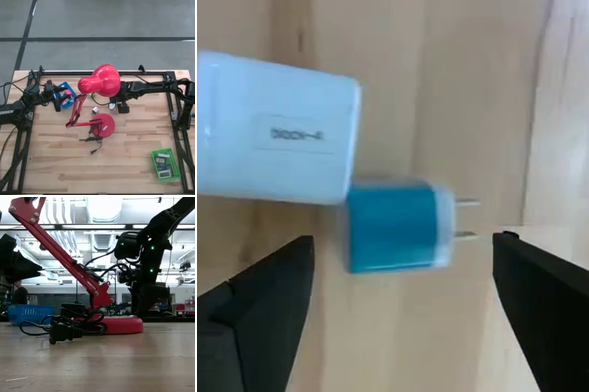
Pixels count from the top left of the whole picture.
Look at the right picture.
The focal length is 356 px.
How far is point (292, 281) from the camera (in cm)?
8.4
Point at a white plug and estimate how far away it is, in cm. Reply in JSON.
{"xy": [272, 129], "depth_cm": 9.8}
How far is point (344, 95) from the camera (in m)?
0.103
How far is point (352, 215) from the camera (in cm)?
11.0
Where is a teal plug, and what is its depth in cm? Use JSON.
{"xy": [400, 226], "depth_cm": 11.1}
